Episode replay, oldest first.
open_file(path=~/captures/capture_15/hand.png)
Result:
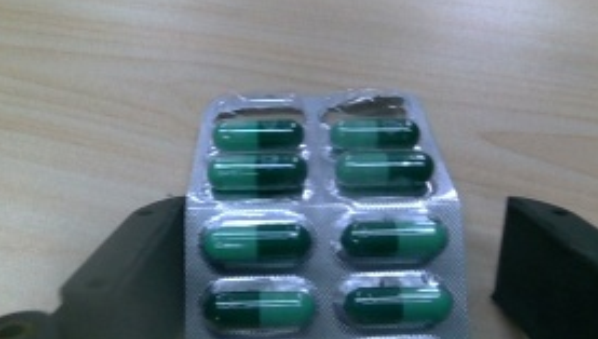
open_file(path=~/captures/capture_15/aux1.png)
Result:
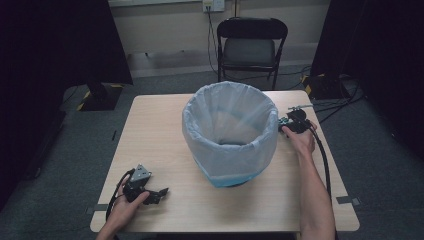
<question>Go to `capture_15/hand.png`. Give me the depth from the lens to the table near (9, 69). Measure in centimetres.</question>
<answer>13.6cm</answer>
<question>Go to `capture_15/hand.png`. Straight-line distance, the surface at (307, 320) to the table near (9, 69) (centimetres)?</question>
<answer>11.6cm</answer>
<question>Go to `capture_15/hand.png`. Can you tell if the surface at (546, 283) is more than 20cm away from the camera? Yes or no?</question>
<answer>No</answer>
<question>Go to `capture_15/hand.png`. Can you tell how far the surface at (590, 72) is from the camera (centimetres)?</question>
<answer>13.2cm</answer>
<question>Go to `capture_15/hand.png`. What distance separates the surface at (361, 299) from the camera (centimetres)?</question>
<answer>7.5cm</answer>
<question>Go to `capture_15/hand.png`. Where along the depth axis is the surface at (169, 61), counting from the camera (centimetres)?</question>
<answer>13.6cm</answer>
